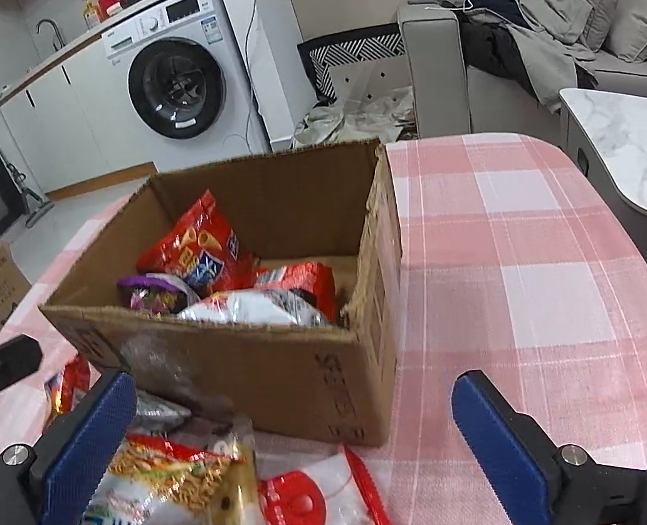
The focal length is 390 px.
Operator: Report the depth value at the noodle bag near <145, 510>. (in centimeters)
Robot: 11.7 cm
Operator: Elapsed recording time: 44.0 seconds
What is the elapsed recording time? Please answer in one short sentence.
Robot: The elapsed recording time is 44.0 seconds.
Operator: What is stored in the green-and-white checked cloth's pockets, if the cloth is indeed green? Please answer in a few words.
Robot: The cloth is pink and white; no pockets are visible.
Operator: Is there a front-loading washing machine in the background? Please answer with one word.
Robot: Yes
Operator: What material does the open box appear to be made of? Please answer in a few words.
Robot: Brown corrugated cardboard.
